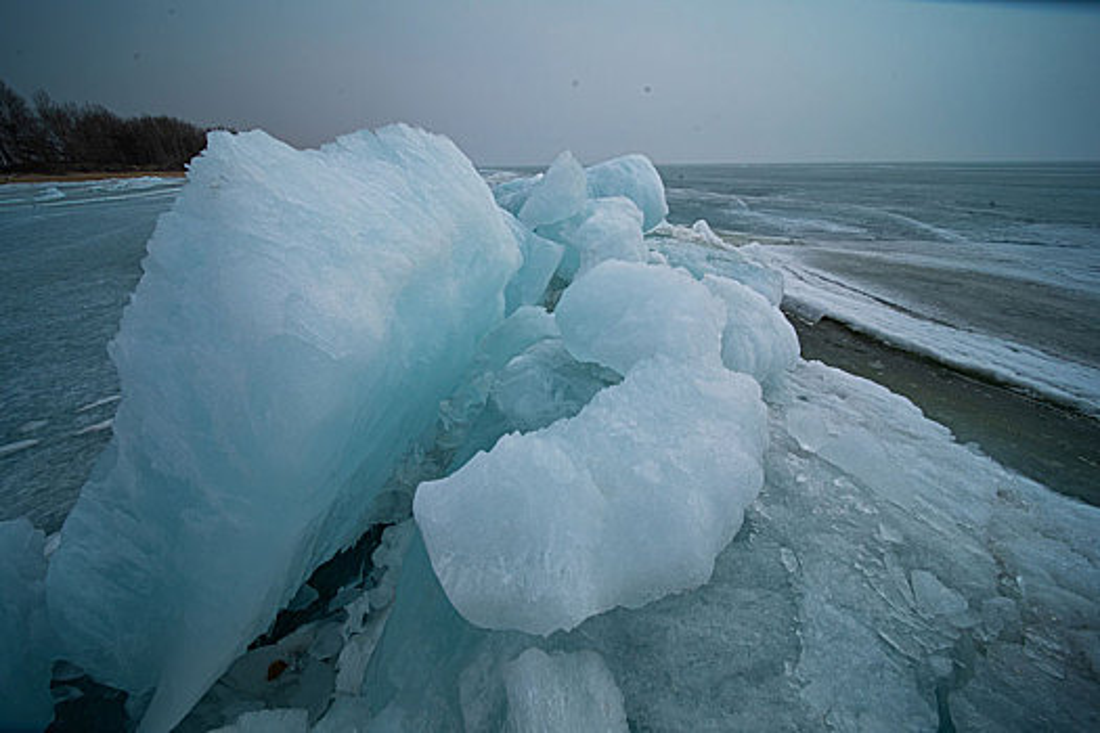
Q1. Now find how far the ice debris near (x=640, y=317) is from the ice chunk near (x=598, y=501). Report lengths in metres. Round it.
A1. About 0.70 m, straight-line.

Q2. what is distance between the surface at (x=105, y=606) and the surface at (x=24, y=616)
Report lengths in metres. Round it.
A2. Around 0.15 m.

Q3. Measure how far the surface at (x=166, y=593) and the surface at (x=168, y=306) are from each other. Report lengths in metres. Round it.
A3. Straight line: 0.57 m.

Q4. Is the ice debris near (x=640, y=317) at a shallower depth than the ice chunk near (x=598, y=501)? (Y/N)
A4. N.

